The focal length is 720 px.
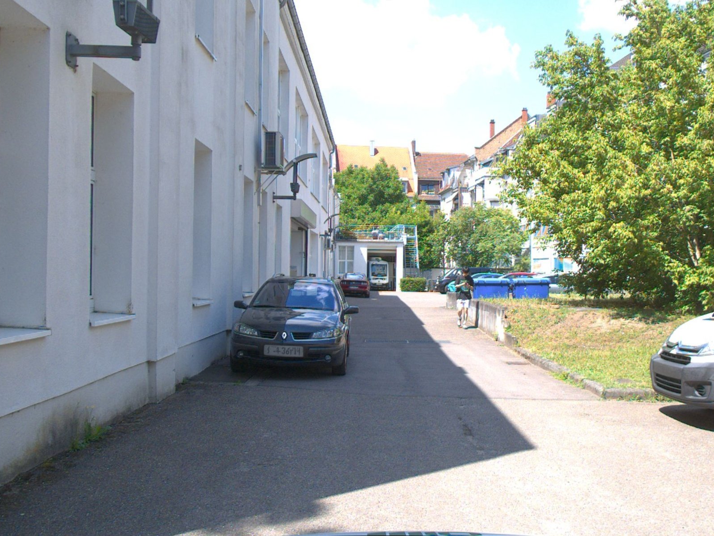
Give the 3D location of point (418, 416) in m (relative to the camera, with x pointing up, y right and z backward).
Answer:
(-1.57, 0.68, -8.01)

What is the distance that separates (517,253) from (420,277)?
1091 centimetres

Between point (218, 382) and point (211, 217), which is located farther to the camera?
point (211, 217)

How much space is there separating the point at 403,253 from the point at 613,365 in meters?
53.3

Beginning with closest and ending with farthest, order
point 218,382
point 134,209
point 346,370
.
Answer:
point 134,209 → point 218,382 → point 346,370

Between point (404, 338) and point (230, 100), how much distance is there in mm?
7852

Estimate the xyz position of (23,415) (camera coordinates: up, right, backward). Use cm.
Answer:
(-102, -242, -534)

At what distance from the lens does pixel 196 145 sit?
34.5 ft

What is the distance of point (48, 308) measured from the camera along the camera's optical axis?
18.8 feet

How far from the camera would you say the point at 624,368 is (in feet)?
36.7

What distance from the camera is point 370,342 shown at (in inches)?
678

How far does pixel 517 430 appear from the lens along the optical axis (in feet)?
24.2

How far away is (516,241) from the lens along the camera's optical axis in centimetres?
6272

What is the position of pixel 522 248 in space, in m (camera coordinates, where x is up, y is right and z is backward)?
(1.74, 15.60, -67.28)

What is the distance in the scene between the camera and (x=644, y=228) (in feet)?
47.7

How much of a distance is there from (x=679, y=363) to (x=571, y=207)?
9.56 meters

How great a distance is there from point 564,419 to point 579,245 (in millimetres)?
10654

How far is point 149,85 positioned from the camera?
8.19 metres

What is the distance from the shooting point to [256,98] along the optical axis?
51.0 feet

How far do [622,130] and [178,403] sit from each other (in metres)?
12.9

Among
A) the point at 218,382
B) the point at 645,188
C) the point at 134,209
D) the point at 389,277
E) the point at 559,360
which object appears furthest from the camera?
the point at 389,277

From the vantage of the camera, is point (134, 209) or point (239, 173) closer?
point (134, 209)

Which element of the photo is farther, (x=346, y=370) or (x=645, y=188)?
(x=645, y=188)
